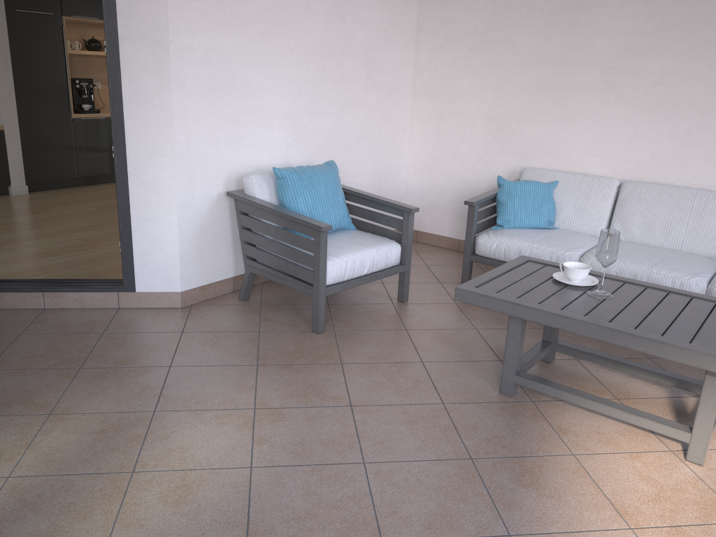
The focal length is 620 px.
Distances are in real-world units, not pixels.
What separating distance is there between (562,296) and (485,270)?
1918 mm

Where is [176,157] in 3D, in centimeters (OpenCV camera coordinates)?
(-98, -60, 333)

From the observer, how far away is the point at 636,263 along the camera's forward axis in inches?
135

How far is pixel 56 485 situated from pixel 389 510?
1.10 m

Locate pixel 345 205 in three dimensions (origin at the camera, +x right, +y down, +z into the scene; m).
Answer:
(-0.07, -0.38, 3.77)

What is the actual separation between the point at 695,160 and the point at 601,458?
237cm

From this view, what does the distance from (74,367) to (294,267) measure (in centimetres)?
117

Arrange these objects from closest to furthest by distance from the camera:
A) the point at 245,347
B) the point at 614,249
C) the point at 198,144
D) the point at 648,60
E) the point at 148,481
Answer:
1. the point at 148,481
2. the point at 614,249
3. the point at 245,347
4. the point at 198,144
5. the point at 648,60

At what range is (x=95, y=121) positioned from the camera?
7352mm

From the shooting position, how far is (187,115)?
3.33m

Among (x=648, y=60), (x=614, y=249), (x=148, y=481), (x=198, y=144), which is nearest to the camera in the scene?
(x=148, y=481)

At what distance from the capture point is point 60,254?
4.80 meters

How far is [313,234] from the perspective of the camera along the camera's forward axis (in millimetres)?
3184

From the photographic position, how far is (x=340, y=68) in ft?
13.9

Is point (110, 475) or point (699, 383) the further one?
point (699, 383)

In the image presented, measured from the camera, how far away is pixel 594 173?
167 inches

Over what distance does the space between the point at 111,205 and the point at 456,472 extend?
5391 millimetres

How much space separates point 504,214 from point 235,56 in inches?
76.0

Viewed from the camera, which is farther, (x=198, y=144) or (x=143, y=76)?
(x=198, y=144)

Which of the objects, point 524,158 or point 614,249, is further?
point 524,158

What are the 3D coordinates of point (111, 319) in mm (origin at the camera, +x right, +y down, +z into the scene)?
(-1342, 280, 3377)

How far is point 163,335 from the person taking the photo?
3.21 meters

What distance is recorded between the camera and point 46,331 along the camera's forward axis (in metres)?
3.20
